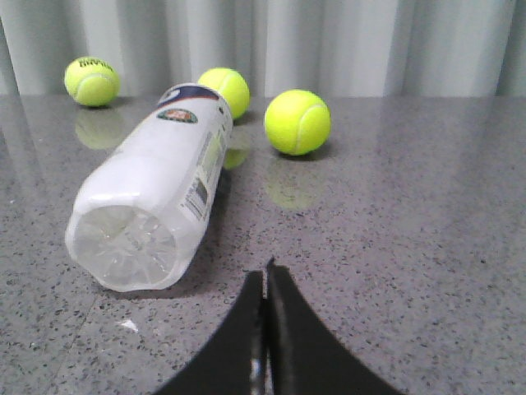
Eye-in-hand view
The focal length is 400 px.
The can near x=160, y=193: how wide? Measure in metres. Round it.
0.07 metres

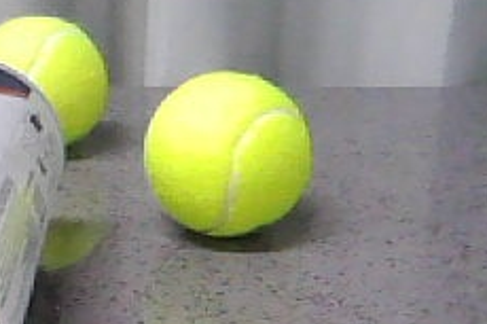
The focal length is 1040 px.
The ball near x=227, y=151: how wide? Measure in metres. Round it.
0.07 metres

